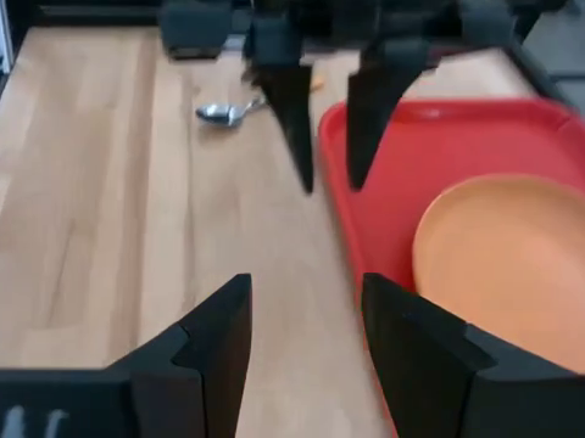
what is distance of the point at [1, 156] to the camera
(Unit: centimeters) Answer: Roughly 39.6cm
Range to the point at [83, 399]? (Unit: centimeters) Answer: Roughly 3.4cm
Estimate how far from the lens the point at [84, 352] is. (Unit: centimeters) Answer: Roughly 29.9cm
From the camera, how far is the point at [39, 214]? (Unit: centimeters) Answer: Roughly 36.3cm
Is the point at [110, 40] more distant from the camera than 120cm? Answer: No
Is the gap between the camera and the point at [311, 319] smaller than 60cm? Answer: Yes
